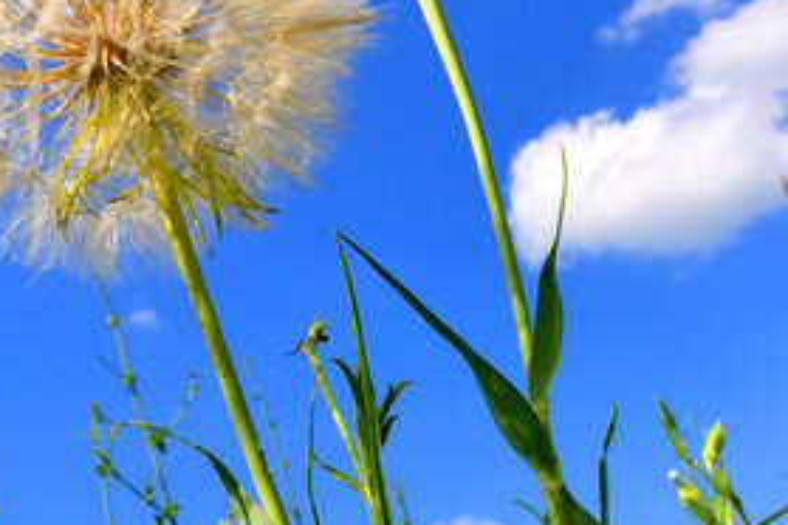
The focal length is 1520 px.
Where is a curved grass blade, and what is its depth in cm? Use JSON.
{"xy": [487, 382], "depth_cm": 31.4}
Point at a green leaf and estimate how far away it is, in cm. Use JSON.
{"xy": [549, 311], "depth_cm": 32.0}
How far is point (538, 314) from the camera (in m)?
0.32
